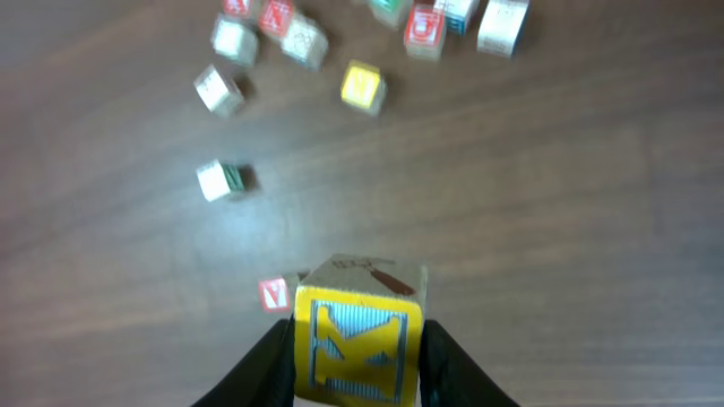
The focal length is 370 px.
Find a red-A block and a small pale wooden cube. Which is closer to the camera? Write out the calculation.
Red-A block: at (425, 22), depth ≈ 31.5 cm
Small pale wooden cube: at (360, 295), depth ≈ 8.3 cm
Compare the depths: 8.3 < 31.5
Answer: small pale wooden cube
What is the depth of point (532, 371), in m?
0.32
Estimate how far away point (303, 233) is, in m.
0.38
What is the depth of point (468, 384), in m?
0.06
